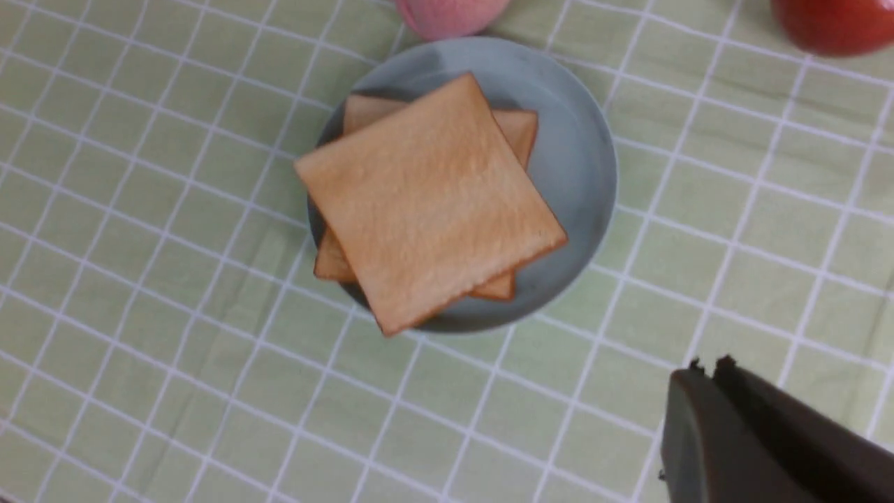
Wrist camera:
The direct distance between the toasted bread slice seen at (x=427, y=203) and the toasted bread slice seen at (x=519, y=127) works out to 7.3 cm.
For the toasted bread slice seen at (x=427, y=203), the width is 10.8 cm.
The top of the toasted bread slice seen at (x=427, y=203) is 4.8 cm above the table.
